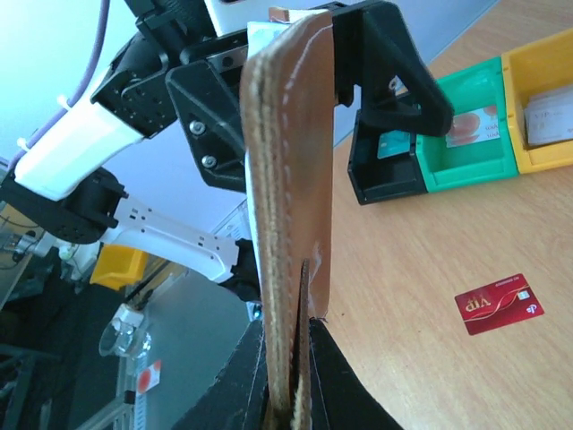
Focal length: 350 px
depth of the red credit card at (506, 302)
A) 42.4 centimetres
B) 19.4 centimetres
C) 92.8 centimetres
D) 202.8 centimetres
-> A
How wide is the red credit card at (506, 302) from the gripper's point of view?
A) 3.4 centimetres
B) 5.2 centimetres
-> B
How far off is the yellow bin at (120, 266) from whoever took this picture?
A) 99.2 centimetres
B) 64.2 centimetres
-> A
